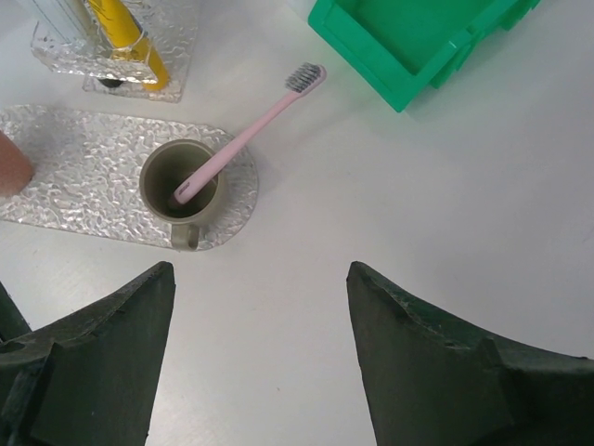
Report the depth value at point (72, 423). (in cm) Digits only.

6.6

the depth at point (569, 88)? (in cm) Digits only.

37.6

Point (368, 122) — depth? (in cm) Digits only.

37.1

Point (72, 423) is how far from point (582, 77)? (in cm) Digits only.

46.0

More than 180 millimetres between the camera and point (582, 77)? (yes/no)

yes

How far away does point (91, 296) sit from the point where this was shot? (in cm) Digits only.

33.7

